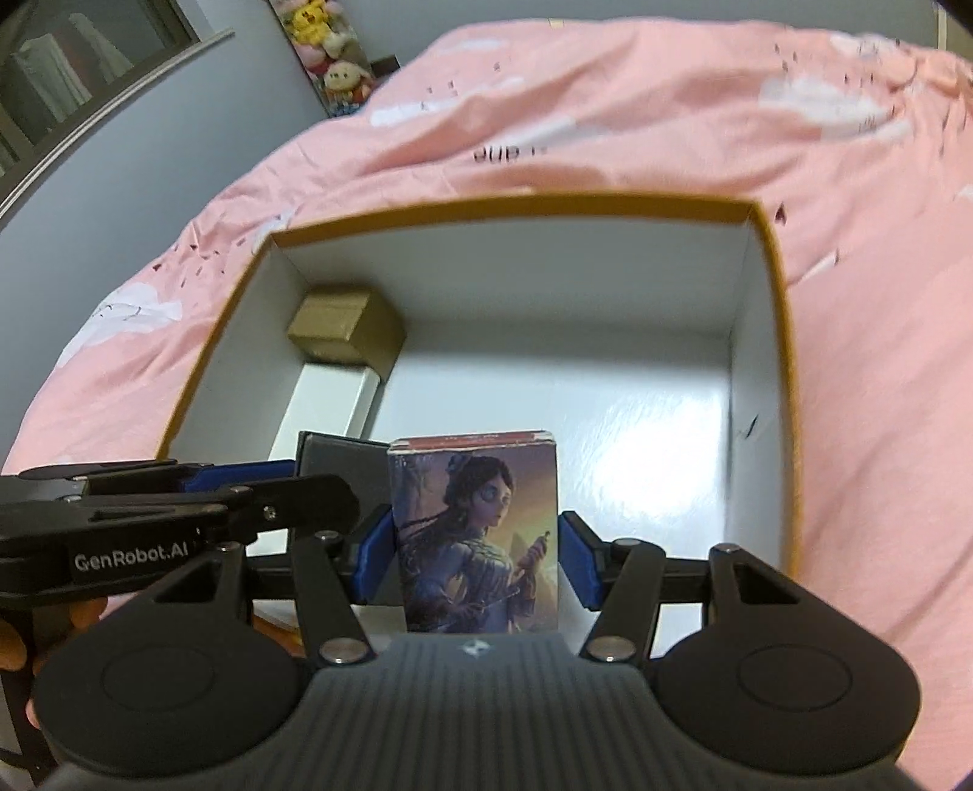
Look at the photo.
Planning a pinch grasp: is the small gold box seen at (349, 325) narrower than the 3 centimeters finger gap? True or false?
False
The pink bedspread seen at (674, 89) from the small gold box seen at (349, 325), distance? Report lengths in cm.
40.8
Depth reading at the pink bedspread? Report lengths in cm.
35.7
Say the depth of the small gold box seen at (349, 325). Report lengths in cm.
28.4
